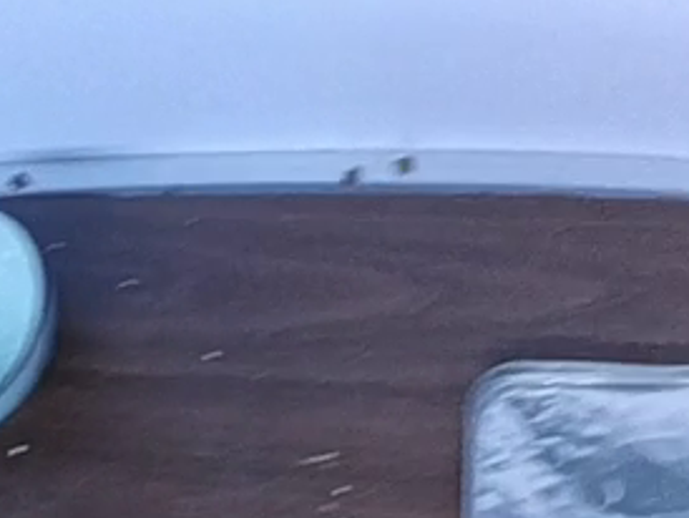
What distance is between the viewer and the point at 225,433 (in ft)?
1.146

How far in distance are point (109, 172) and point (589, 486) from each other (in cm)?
27.9

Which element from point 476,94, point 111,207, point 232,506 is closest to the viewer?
point 232,506

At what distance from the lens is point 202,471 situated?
0.341 meters

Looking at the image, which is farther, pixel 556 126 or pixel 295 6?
pixel 556 126

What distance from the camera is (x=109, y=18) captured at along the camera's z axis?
35.6 centimetres

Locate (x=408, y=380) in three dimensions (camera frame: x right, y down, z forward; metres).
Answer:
(0.027, 0.050, 0.356)

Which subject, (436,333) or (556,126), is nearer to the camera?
(436,333)

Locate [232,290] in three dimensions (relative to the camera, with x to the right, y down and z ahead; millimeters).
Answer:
(-51, 14, 384)

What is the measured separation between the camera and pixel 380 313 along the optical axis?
37.3 centimetres

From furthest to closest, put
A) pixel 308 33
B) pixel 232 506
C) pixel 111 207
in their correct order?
pixel 111 207, pixel 308 33, pixel 232 506

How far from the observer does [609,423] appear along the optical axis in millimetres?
335

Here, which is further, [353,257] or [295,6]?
[353,257]

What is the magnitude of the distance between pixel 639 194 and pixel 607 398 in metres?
0.111

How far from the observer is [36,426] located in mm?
356

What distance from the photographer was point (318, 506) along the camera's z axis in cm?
33.1

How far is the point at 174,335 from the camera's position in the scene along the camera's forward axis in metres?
0.375

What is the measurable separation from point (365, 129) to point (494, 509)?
0.629 feet

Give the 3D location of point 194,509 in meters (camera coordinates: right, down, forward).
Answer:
(-0.060, 0.102, 0.332)

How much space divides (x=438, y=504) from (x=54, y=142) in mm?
271

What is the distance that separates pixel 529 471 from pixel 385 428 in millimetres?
62

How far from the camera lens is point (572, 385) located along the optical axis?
1.128 feet

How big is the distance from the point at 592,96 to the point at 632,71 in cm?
2.4
